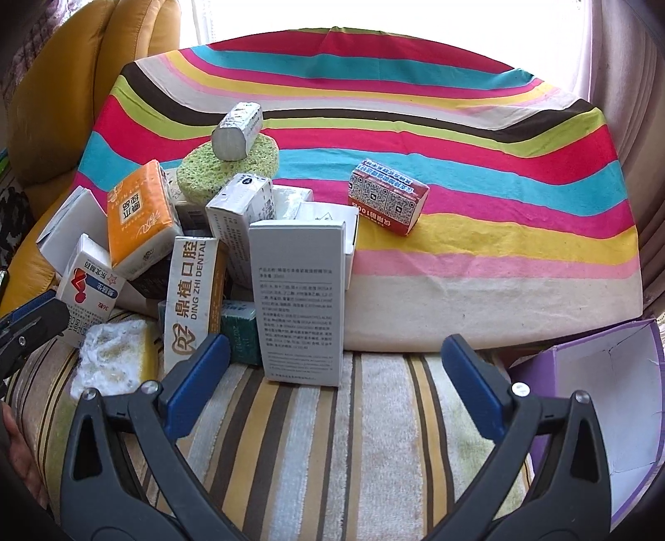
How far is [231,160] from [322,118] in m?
0.247

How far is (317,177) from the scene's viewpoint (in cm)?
24.8

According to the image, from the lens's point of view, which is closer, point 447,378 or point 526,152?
point 447,378

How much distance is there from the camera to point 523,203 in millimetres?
239

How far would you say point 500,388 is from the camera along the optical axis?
6.3cm

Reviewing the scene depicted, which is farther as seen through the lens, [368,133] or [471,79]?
[471,79]

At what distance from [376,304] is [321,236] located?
3.16 inches

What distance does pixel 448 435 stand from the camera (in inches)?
3.62

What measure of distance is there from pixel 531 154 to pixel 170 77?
0.673 m

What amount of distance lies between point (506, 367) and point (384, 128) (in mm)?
327

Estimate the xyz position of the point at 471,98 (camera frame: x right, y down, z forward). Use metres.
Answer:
(0.294, -0.350, 0.420)

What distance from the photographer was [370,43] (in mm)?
415

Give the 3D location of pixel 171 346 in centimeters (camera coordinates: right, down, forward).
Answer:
(-8.5, 4.5, 10.6)

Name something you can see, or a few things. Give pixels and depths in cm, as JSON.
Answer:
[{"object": "small silver-wrapped block", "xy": [239, 131], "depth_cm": 13.8}, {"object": "round green sponge", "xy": [229, 167], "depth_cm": 15.4}]

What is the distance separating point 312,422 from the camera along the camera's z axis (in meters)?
0.100

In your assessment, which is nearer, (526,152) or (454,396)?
(454,396)

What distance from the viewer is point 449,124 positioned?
1.183 ft

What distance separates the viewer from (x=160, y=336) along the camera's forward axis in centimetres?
14.0
